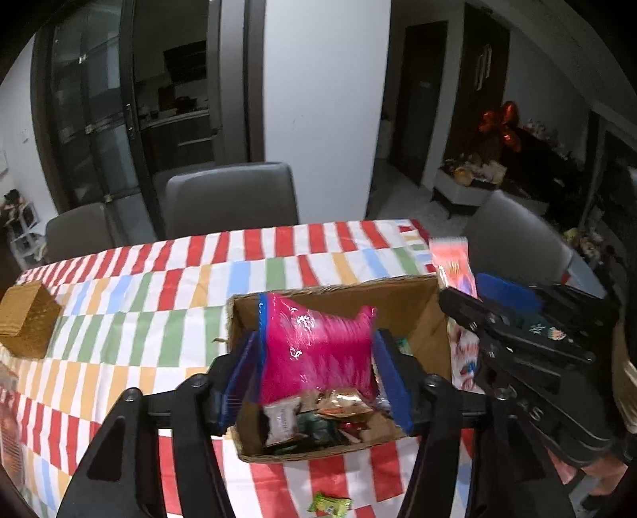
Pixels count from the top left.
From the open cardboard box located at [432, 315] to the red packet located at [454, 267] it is 6 inches.
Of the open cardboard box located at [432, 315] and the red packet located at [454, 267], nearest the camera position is the red packet.
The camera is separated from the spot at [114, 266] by 18 inches.
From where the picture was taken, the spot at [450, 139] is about 74 inches away.
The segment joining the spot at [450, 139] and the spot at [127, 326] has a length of 105 inches.
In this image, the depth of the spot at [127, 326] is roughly 13 inches.
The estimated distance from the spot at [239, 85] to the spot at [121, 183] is 38 inches.
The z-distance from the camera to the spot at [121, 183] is 44 inches.
